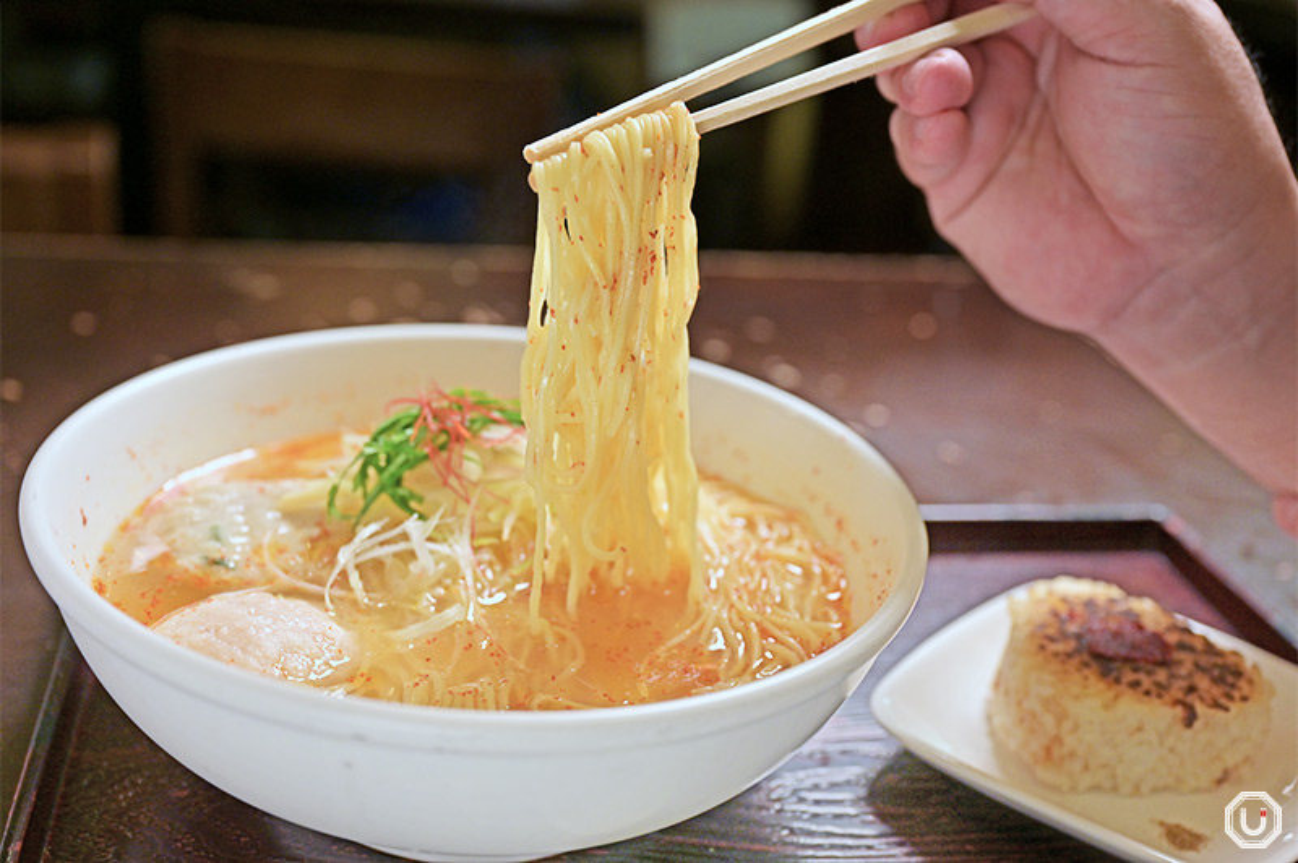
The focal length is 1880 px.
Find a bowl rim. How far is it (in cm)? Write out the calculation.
Location: (440, 719)
Endpoints: (25, 544), (907, 615)
Apparent span = sqrt((907 - 25)^2 + (615 - 544)^2) = 885 px
True span: about 21.0 cm
Depth = focal length * true span / apparent span = 1880 * 21.0 / 885 = 44.6 cm
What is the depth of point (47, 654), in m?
0.555
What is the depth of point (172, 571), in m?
0.551
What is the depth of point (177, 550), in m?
0.560
